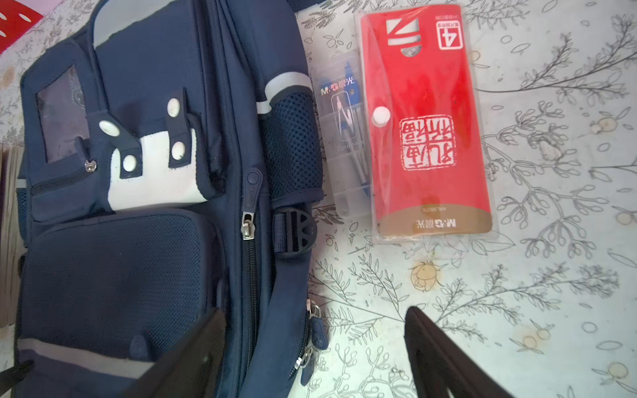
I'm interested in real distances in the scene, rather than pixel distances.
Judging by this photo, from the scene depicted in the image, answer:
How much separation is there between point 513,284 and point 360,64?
0.188m

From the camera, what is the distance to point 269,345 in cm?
12.6

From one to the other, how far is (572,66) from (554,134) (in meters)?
0.046

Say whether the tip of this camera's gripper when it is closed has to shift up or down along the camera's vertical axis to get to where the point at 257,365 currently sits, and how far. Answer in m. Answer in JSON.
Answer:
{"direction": "down", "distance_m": 0.040}

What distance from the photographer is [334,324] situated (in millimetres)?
179

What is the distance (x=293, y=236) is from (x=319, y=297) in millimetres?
77

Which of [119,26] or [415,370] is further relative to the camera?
[119,26]

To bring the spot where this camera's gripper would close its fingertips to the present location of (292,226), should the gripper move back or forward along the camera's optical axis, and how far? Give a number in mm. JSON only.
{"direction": "forward", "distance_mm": 40}

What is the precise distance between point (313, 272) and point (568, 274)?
6.59 inches

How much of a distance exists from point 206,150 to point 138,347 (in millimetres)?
116

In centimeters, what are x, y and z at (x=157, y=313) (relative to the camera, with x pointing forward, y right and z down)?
(13.1, -9.2, 6.6)

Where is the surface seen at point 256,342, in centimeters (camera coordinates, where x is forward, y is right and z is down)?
(12.8, -3.3, 8.0)

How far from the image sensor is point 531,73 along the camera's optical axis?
156 mm

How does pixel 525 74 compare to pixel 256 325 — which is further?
pixel 525 74

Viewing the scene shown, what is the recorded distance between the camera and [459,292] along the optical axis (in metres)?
0.155

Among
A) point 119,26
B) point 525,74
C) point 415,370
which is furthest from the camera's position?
point 119,26

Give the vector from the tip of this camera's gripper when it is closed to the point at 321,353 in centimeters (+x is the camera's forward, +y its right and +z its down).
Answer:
(8.5, 0.7, 6.9)

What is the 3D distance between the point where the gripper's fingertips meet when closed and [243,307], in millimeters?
53

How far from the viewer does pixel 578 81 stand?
14.7 cm

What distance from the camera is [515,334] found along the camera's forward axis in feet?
0.468

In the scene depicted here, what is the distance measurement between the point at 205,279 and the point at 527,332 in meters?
0.200

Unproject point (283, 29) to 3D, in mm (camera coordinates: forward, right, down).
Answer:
(152, -21, -105)

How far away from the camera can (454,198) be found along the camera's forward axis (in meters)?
0.153

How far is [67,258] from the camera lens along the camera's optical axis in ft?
0.557

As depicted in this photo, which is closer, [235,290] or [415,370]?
[415,370]

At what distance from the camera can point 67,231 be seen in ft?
0.577

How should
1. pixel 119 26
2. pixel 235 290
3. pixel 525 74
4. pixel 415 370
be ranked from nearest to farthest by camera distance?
1. pixel 415 370
2. pixel 235 290
3. pixel 525 74
4. pixel 119 26
